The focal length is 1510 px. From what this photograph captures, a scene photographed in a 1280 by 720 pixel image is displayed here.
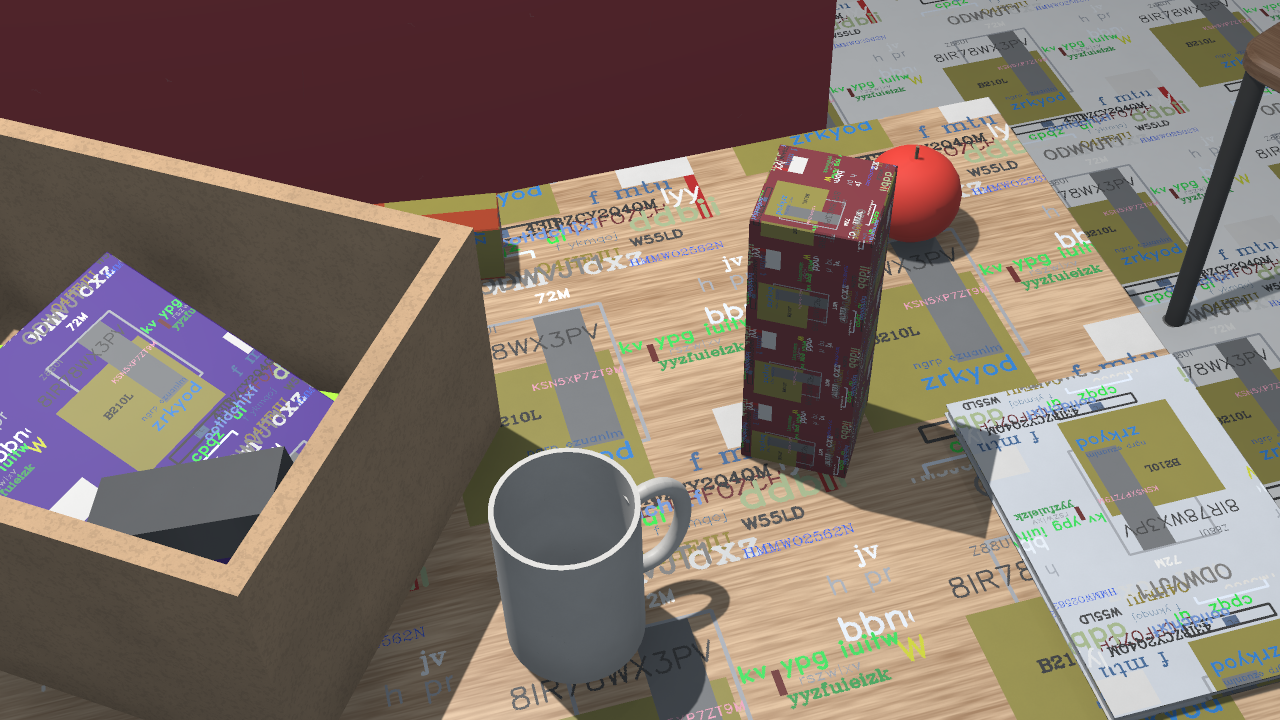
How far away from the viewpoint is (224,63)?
138.4 centimetres

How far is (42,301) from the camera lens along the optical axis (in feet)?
3.395

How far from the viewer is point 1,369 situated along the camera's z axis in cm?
87.1

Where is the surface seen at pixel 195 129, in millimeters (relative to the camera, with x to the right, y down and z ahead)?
(-419, -217, 1426)

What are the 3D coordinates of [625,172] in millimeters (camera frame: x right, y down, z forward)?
(-11, -141, 1139)

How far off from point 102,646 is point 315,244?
0.255 m

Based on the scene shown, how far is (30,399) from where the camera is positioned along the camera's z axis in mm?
863

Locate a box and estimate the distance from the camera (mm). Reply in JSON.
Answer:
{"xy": [813, 306], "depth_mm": 837}

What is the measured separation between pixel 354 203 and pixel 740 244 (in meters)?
0.320

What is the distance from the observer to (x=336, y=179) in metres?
1.512

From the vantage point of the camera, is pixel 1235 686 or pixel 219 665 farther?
pixel 1235 686

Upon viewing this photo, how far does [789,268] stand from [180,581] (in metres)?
0.353

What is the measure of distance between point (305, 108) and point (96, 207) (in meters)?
0.527

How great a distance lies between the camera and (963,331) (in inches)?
40.11

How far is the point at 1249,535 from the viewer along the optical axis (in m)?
0.888

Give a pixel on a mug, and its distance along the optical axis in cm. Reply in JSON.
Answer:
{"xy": [571, 527], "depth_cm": 86.4}

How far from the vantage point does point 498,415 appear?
96.4cm

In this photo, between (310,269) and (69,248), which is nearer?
(310,269)

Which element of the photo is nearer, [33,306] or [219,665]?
[219,665]
